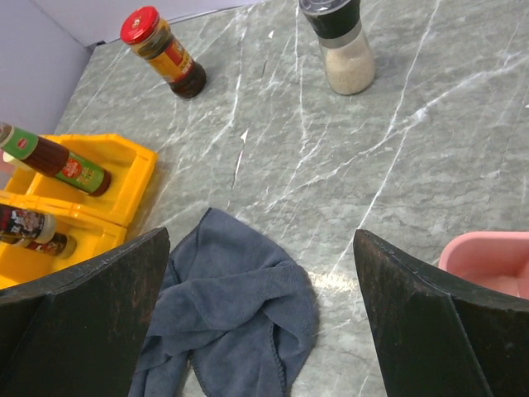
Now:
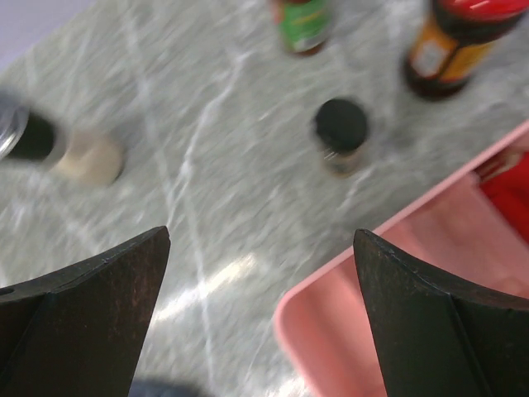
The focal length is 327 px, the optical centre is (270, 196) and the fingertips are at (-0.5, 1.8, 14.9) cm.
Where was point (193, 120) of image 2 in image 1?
[452, 80]
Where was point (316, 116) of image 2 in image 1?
out of view
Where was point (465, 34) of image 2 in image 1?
out of view
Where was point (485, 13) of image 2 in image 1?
out of view
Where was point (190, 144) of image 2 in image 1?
[438, 97]
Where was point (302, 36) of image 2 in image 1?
out of view
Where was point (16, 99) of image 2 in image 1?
out of view
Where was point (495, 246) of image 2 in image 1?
out of view
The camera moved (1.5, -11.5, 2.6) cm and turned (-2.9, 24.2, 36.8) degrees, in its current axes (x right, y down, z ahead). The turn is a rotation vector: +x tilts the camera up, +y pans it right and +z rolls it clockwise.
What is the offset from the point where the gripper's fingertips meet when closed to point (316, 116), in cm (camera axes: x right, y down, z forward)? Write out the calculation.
Same point in image 1: out of view, so can't triangulate
Depth by eye ≈ 23.4 cm
Right of the camera = (x - centre x) × depth / focal length = (316 - 270) × 23.4 / 327 = 3.3 cm
Down from the camera = (y - centre y) × depth / focal length = (116 - 196) × 23.4 / 327 = -5.7 cm
Offset = (right, down, depth) - fingertips = (3.3, -5.7, 23.4) - (-0.5, 1.8, 14.9) = (3.8, -7.5, 8.5) cm
Between the fingers? no
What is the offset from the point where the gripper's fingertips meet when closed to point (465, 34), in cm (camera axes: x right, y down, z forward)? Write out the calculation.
Same point in image 1: out of view, so can't triangulate
Depth by eye ≈ 21.9 cm
Right of the camera ≈ 13.3 cm
Down from the camera ≈ -11.1 cm
Offset = (right, down, depth) - fingertips = (13.3, -11.1, 21.9) - (-0.5, 1.8, 14.9) = (13.8, -12.9, 7.0) cm
Between the fingers? no
